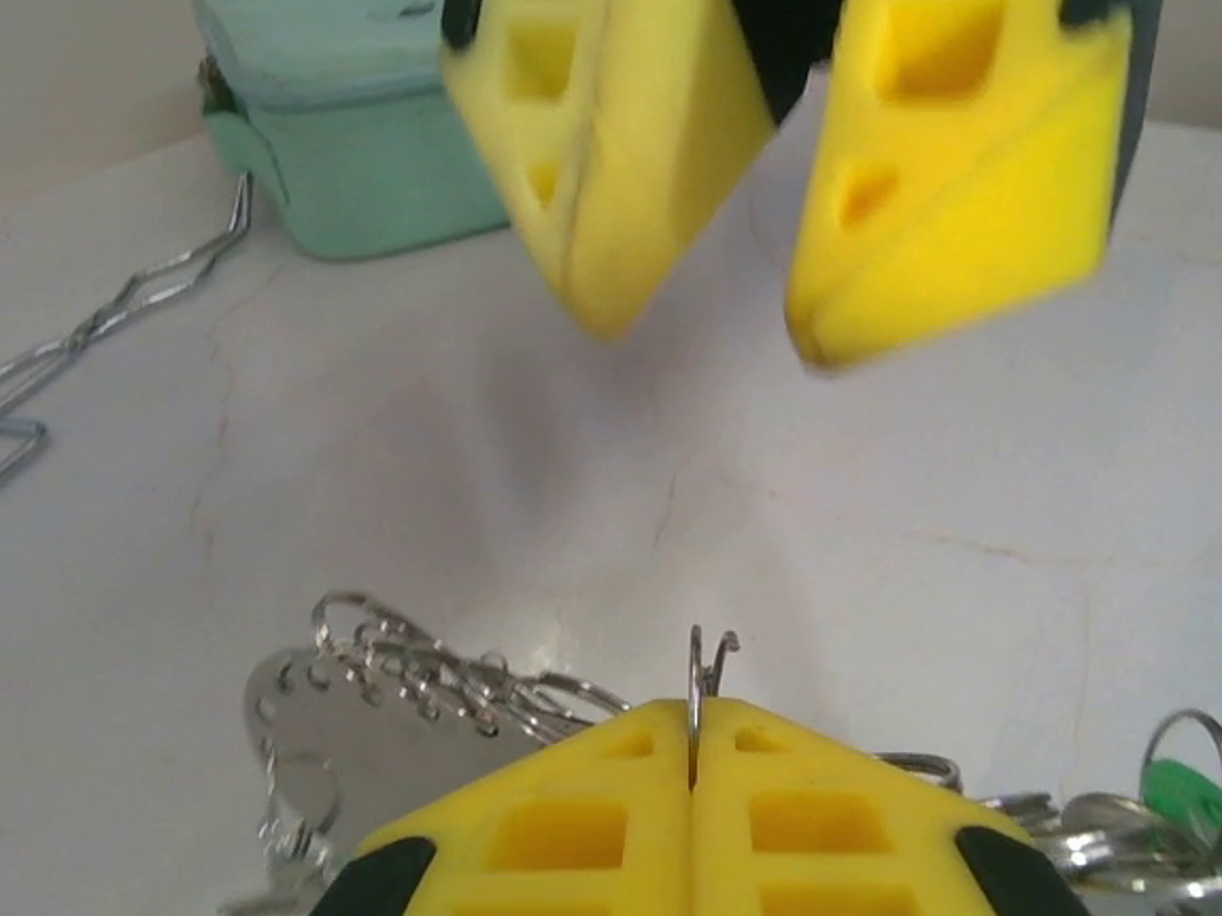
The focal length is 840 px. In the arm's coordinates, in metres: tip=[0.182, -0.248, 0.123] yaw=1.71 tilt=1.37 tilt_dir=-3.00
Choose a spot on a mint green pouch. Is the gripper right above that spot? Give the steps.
Mint green pouch: pixel (328, 105)
Where the gripper would land: below the picture
Error right in the picture: about -0.164 m
Error up in the picture: about 0.334 m
Picture right, in the arm's axes = (cos(yaw), sin(yaw)) = (cos(1.71), sin(1.71)) = (-0.139, 0.990)
Picture up, in the arm's axes = (-sin(yaw), cos(yaw)) = (-0.990, -0.139)
Move = error right * picture right + error up * picture up = -0.164 * (-0.139, 0.990) + 0.334 * (-0.990, -0.139) = (-0.308, -0.209) m
Goal = tip + move = (0.182, -0.248) + (-0.308, -0.209) = (-0.126, -0.457) m
Length of the move = sqrt((-0.308)^2 + (-0.209)^2) = 0.372 m
Lined up (within 0.02 m)? 0.372 >= 0.02, so no
